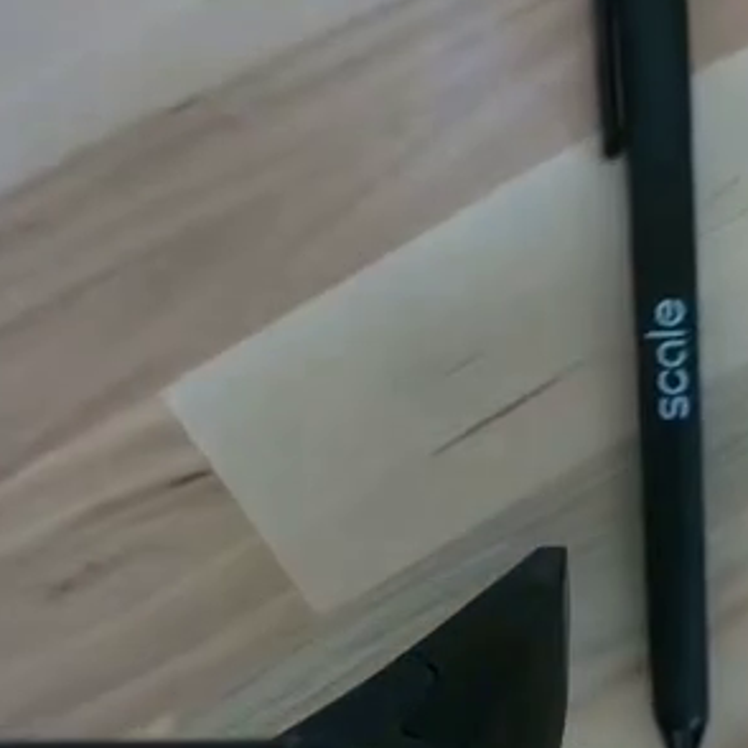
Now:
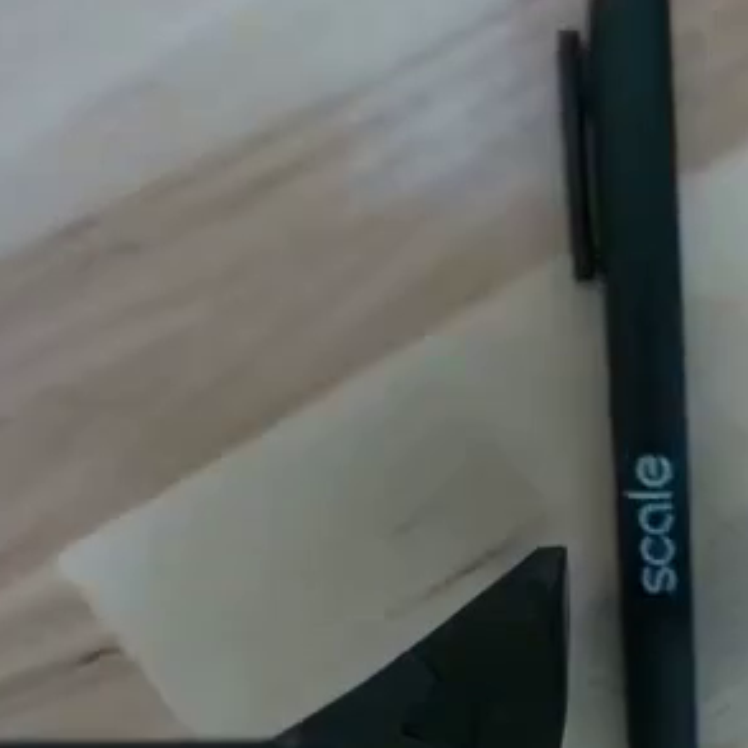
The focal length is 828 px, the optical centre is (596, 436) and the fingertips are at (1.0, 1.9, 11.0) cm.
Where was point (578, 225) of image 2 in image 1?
[606, 108]
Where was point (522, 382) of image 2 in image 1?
[555, 245]
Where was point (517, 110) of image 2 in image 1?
[553, 7]
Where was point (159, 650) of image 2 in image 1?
[245, 474]
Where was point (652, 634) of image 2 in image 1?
[672, 461]
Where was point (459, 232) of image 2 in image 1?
[502, 115]
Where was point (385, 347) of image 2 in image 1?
[437, 214]
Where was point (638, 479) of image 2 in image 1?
[656, 321]
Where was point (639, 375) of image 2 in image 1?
[657, 234]
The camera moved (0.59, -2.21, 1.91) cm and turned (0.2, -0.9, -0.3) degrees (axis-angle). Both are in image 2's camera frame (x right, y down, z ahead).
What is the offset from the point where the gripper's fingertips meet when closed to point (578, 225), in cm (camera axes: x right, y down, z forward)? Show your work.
Match in image 1: (606, 108)
Lens distortion: small
Without the rotation = (606, 108) rotated by (-0.2, 0.9, 0.3) degrees = (621, 111)
Parallax in y = 111 - 225 = -114 px
Pixels from centre = 111 - 436 = -325 px
Depth = (focal length * move down - pixels from centre * move ahead) / parallax = (828 * (-2.21) - (-325) * 1.91) / (-114) = (-1829.88 - (-620.75)) / (-114) = -1209.13 / (-114) = 10.6 cm
Right of the camera = (x - centre x) * depth / focal length = (578 - 596) * 10.6 / 828 = -0.2 cm
Down from the camera = (y - centre y) * depth / focal length = (225 - 436) * 10.6 / 828 = -2.7 cm
From the fingertips = (right, down, depth) - fingertips = (-0.2, -2.7, 10.6) - (1.0, 1.9, 11.0) = (-1.2, -4.6, -0.4) cm
Between the fingers? no
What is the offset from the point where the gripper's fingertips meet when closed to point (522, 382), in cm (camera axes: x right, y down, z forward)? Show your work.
Match in image 1: (555, 245)
Lens distortion: small
Without the rotation = (555, 245) rotated by (-0.2, 0.9, 0.3) degrees = (569, 248)
Parallax in y = 248 - 382 = -134 px
Pixels from centre = 248 - 436 = -188 px
Depth = (focal length * move down - pixels from centre * move ahead) / parallax = (828 * (-2.21) - (-188) * 1.91) / (-134) = (-1829.88 - (-359.08)) / (-134) = -1470.8 / (-134) = 11.0 cm
Right of the camera = (x - centre x) * depth / focal length = (522 - 596) * 11.0 / 828 = -1.0 cm
Down from the camera = (y - centre y) * depth / focal length = (382 - 436) * 11.0 / 828 = -0.7 cm
From the fingertips = (right, down, depth) - fingertips = (-1.0, -0.7, 11.0) - (1.0, 1.9, 11.0) = (-2.0, -2.6, 0.0) cm
Between the fingers? no
